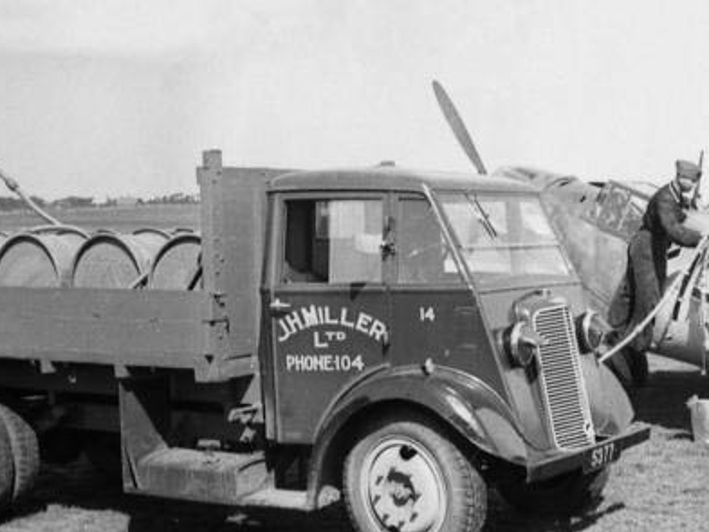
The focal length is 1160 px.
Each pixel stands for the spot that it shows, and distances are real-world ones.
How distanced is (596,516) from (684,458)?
7.19ft

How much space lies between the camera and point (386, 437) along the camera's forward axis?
21.6ft

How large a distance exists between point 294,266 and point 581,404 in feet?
6.31

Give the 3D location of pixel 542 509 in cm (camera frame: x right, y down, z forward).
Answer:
(127, 165, 787)

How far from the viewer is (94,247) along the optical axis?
26.4 ft

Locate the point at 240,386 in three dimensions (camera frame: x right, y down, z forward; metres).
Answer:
(-0.72, 0.77, 7.36)

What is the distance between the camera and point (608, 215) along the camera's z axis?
38.4ft

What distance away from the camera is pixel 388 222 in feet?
22.5

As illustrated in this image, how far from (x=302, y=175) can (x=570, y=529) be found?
9.39ft

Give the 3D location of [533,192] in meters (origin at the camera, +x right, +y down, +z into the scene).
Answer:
(1.19, -0.49, 7.85)

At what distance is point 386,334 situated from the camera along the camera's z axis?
22.4ft

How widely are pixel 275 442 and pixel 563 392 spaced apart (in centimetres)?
179

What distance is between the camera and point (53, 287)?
7.59m

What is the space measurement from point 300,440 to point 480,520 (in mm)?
1256

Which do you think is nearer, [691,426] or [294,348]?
[294,348]

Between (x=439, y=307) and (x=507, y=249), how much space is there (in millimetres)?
790

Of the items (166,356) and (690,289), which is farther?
(690,289)

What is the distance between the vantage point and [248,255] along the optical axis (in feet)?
23.7

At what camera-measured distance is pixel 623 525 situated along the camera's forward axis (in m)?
7.61

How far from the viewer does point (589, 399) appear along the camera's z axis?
7.37m
